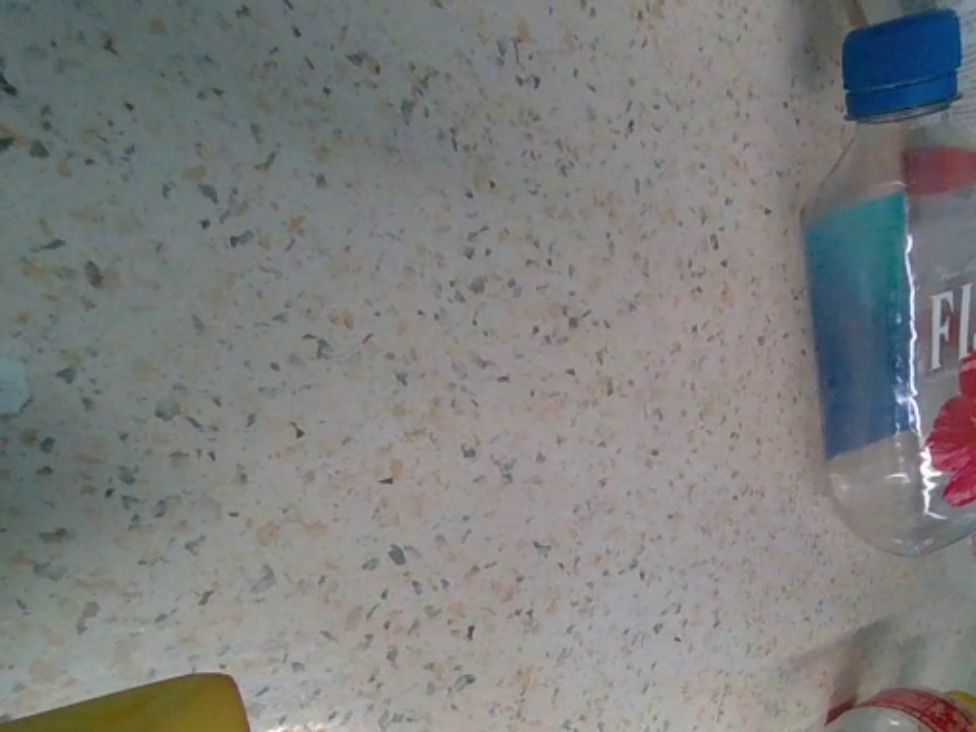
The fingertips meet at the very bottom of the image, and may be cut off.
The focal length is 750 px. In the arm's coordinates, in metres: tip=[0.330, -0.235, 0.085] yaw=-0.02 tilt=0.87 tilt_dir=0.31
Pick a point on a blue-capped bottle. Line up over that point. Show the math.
Blue-capped bottle: at (917, 216)
Where the gripper would land: (321, 569)
Offset right in the picture ≈ 0.159 m
Offset up in the picture ≈ 0.070 m
Picture right, in the arm's axes = (cos(yaw), sin(yaw)) = (cos(-0.02), sin(-0.02)) = (1.000, -0.020)
Picture up, in the arm's axes = (-sin(yaw), cos(yaw)) = (0.020, 1.000)
Move = offset right × picture right + offset up × picture up = 0.159 × (1.000, -0.020) + 0.070 × (0.020, 1.000) = (0.160, 0.067) m
Goal = tip + move = (0.330, -0.235) + (0.160, 0.067) = (0.490, -0.168) m
Distance to move = √(0.160² + 0.067²) = 0.173 m
Lined up before the move (within 0.02 m)? 0.173 ≥ 0.02, so no
